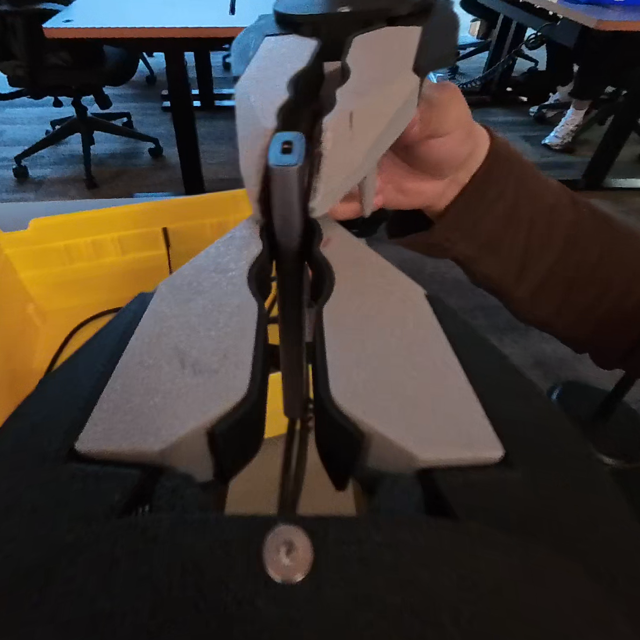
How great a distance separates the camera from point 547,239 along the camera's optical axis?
301mm

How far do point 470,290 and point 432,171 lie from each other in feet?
4.658

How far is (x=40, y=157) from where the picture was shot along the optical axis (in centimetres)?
197.1

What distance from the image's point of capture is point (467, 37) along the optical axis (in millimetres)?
3542

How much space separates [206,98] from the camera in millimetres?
2391

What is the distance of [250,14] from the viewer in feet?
4.376

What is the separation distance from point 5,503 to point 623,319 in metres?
0.386

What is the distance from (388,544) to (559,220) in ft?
0.998

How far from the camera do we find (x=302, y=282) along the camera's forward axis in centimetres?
12.7

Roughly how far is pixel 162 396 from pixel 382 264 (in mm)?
58

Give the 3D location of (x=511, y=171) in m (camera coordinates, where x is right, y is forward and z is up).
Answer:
(0.122, 0.272, 0.097)

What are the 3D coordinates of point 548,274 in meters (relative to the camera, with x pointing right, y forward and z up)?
(0.161, 0.315, 0.036)

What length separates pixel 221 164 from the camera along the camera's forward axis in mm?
2033

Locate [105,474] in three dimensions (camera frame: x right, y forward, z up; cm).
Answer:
(-3.1, 6.4, -2.1)

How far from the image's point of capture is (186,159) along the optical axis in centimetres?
163.2

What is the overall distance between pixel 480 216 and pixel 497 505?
0.244 meters

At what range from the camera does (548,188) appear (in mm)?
292

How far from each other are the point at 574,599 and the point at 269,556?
3.3 cm
